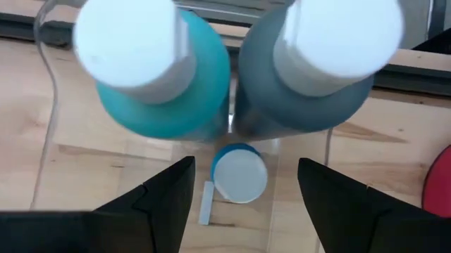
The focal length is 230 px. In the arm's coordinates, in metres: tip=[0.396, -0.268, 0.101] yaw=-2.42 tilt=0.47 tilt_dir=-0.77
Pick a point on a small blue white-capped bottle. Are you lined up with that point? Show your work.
Small blue white-capped bottle: pixel (239, 173)
Going straight down, the gripper lands at: (247, 165)
Offset right in the image ≈ -0.004 m
Offset up in the image ≈ -0.003 m
Image right, in the arm's axes = (cos(yaw), sin(yaw)) = (cos(-2.42), sin(-2.42)) = (-0.751, -0.661)
Image up, in the arm's axes = (-sin(yaw), cos(yaw)) = (0.661, -0.751)
Move = offset right · image right + offset up · image up = -0.004 · (-0.751, -0.661) + (-0.003) · (0.661, -0.751) = (0.001, 0.005) m
Target = tip + move = (0.396, -0.268) + (0.001, 0.005) = (0.397, -0.263) m
Length of the move = √(0.001² + 0.005²) = 0.005 m
Lined up (within 0.02 m)? 0.005 < 0.02, so yes
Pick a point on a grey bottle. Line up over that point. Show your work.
Grey bottle: pixel (310, 85)
Going straight down, the gripper lands at: (247, 165)
Offset right in the image ≈ 0.016 m
Offset up in the image ≈ 0.027 m
Image right, in the arm's axes = (cos(yaw), sin(yaw)) = (cos(-2.42), sin(-2.42)) = (-0.751, -0.661)
Image up, in the arm's axes = (-sin(yaw), cos(yaw)) = (0.661, -0.751)
Move = offset right · image right + offset up · image up = 0.016 · (-0.751, -0.661) + 0.027 · (0.661, -0.751) = (0.006, -0.031) m
Target = tip + move = (0.396, -0.268) + (0.006, -0.031) = (0.402, -0.299) m
Length of the move = √(0.006² + (-0.031)²) = 0.032 m
Already lined up (within 0.02 m)? 0.032 ≥ 0.02, so no
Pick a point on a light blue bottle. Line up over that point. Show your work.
Light blue bottle: pixel (165, 85)
Going straight down, the gripper lands at: (247, 165)
Offset right in the image ≈ -0.024 m
Offset up in the image ≈ 0.025 m
Image right, in the arm's axes = (cos(yaw), sin(yaw)) = (cos(-2.42), sin(-2.42)) = (-0.751, -0.661)
Image up, in the arm's axes = (-sin(yaw), cos(yaw)) = (0.661, -0.751)
Move = offset right · image right + offset up · image up = -0.024 · (-0.751, -0.661) + 0.025 · (0.661, -0.751) = (0.035, -0.003) m
Target = tip + move = (0.396, -0.268) + (0.035, -0.003) = (0.431, -0.271) m
Length of the move = √(0.035² + (-0.003)²) = 0.035 m
Already lined up (within 0.02 m)? 0.035 ≥ 0.02, so no
